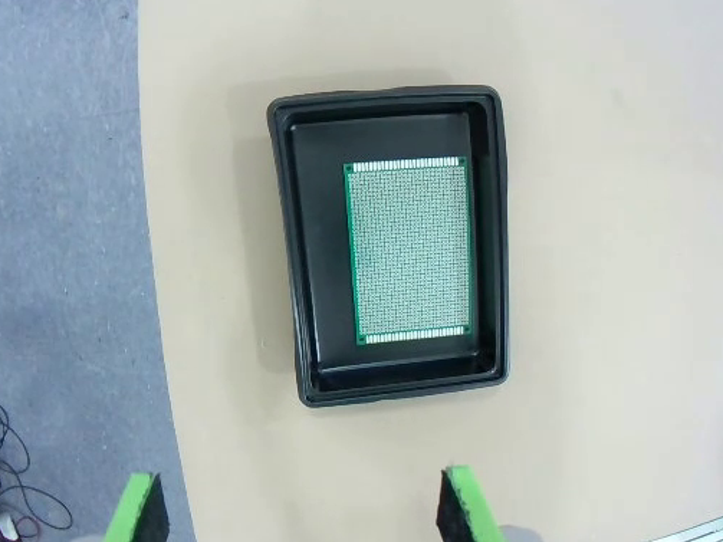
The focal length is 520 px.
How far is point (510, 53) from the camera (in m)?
0.292
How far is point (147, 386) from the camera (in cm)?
130.6
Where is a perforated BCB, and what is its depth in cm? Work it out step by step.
Pixel: (410, 250)
Edges: (404, 160), (418, 338)
Span in pixels = √((418 - 404)² + (338 - 160)²) = 179 px
Physical span ≈ 11.8 cm
Distance from the camera = focal length × physical span / span in pixels = 520 × 11.8 / 179 = 34.3 cm
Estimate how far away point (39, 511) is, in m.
1.445
